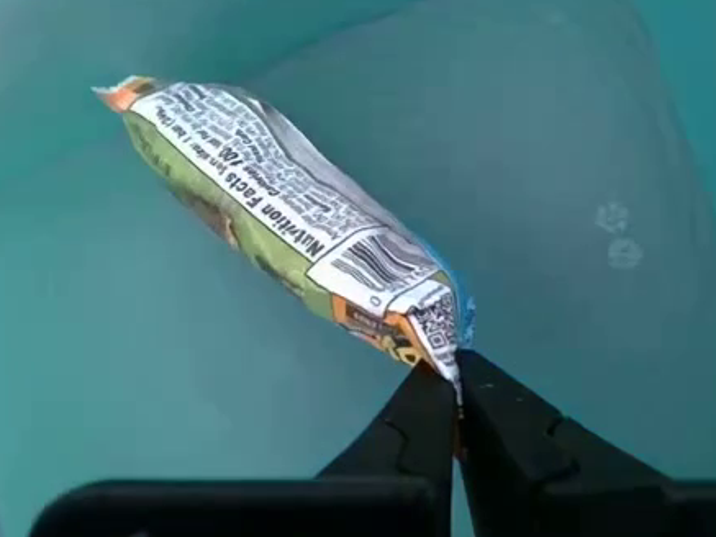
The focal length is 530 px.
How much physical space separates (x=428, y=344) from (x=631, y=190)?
76 millimetres

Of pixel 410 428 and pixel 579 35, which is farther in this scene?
pixel 579 35

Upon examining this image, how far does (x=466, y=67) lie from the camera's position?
0.150 metres

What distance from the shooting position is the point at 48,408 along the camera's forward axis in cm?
18.9

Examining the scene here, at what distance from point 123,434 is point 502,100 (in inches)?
6.20

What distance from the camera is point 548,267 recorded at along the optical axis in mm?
140

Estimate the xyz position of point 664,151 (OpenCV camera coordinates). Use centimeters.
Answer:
(8.0, -3.1, 13.3)

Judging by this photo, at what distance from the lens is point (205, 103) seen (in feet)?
0.447

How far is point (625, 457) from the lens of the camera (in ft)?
0.201

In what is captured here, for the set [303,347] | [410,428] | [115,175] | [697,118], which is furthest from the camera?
[115,175]

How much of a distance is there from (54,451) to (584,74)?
205mm

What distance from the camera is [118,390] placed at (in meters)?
0.180

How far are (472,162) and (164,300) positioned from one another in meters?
0.106

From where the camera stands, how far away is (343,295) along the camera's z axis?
0.108 meters

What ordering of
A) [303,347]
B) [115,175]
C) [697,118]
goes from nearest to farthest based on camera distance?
1. [697,118]
2. [303,347]
3. [115,175]

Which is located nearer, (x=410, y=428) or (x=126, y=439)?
(x=410, y=428)

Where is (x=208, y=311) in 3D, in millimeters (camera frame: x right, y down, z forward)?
(-46, 14, 171)

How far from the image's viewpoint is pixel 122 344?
0.180 meters

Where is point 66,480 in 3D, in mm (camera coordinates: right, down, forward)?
(-98, 72, 185)

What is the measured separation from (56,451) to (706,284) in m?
0.208

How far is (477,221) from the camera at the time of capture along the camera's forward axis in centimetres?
14.7

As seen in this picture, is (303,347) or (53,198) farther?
(53,198)

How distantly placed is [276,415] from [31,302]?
0.326ft
